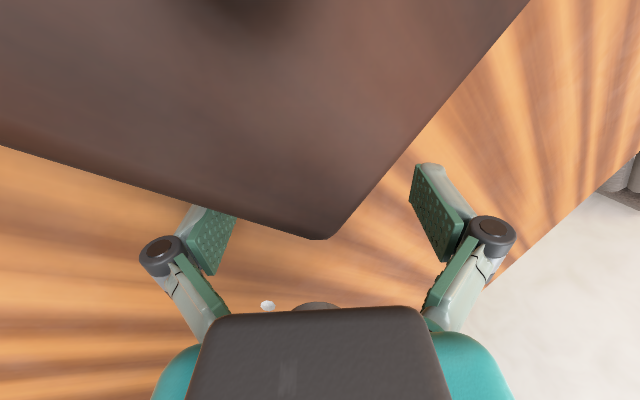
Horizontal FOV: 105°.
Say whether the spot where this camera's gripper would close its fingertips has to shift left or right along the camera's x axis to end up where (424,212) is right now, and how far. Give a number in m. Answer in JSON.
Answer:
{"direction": "right", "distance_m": 0.049}

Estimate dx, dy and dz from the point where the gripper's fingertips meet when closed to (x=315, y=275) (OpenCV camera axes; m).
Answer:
(-0.005, 0.074, 0.087)

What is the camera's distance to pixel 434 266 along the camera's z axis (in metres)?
0.327

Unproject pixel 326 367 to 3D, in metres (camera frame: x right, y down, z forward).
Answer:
(0.001, 0.020, 0.030)

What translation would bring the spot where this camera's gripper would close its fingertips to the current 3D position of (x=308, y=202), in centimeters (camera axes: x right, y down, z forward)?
(-0.4, 0.7, -7.0)

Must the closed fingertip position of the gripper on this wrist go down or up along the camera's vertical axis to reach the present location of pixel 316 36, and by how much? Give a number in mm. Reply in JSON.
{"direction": "up", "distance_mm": 23}

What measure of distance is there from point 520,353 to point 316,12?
3.771 meters

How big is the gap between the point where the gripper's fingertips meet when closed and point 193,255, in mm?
70

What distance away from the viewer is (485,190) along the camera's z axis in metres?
0.267

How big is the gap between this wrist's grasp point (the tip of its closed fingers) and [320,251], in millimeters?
86

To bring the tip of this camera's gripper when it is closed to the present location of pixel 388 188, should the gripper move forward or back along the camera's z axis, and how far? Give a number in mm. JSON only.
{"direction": "forward", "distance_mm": 61}

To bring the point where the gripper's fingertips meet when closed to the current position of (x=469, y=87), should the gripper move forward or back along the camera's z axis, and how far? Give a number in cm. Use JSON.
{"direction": "forward", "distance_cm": 3.6}

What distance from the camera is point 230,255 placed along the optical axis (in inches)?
6.58

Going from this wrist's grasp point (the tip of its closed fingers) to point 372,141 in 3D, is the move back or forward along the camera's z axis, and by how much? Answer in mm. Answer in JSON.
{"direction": "back", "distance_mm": 73}

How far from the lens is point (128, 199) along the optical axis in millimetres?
120

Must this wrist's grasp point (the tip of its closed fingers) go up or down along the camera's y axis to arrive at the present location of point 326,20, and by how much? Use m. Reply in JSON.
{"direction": "up", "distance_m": 0.025}

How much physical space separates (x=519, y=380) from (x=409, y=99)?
3.786 meters

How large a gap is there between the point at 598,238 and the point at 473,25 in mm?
3767

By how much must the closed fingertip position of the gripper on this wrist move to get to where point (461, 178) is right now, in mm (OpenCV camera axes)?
(132, -14, 97)

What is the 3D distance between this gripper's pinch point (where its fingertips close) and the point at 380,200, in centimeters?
8.1
